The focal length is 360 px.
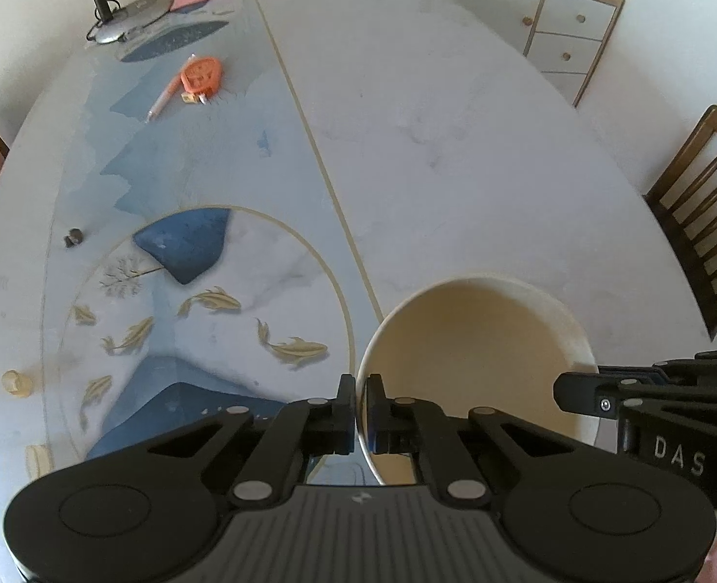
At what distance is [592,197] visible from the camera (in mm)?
283

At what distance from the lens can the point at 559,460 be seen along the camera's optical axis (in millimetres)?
62

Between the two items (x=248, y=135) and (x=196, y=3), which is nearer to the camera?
(x=248, y=135)

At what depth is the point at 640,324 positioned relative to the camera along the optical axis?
23.4 centimetres

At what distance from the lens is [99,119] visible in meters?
0.347

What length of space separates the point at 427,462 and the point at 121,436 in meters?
0.238

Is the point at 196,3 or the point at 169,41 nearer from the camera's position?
the point at 169,41

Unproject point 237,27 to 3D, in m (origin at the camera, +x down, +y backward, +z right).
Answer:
(-0.397, -0.419, -0.182)

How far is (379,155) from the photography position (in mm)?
298

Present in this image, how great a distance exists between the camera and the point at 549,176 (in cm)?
29.2

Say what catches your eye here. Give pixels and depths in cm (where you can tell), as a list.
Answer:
- orange tape measure (201, 74): 34.3 cm
- wooden chair (705, 205)
- table (462, 166): 29.3 cm
- large cream bowl (481, 351): 17.1 cm

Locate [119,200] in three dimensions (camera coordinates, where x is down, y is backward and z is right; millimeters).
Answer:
(-88, -287, -230)

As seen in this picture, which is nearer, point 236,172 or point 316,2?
point 236,172

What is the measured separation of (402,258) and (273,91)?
24.0 cm

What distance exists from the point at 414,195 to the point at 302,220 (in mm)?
90

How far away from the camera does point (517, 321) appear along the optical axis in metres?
0.166

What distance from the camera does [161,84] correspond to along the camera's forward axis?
1.195ft

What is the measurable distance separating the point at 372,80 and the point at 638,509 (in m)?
0.405
